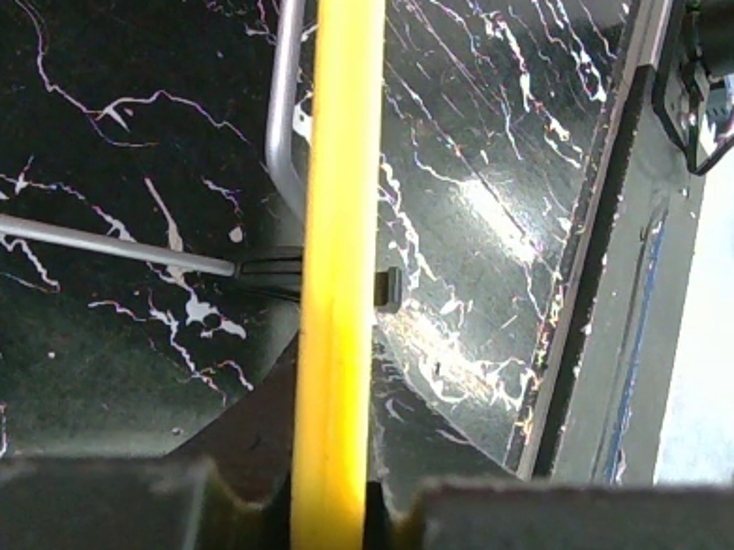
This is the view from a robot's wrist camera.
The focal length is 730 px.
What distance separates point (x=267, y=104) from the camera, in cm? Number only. 27.0
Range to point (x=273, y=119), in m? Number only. 0.268
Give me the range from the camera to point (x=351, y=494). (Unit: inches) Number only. 2.5
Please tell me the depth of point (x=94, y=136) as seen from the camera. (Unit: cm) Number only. 22.0
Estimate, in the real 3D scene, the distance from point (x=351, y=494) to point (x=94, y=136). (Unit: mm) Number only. 187
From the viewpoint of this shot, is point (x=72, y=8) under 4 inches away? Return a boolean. false
